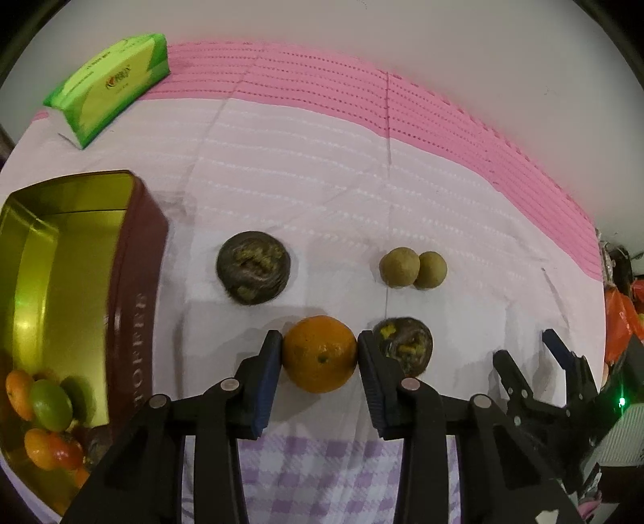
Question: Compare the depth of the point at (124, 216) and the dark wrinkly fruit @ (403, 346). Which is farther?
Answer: the dark wrinkly fruit @ (403, 346)

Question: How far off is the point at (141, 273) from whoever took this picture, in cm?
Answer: 10.6 cm

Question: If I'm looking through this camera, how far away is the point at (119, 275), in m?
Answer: 0.085 m

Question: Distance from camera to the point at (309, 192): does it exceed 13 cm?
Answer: yes

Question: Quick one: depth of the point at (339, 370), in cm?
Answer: 10.5 cm

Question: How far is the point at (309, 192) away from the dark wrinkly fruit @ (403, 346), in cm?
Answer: 11.7 cm

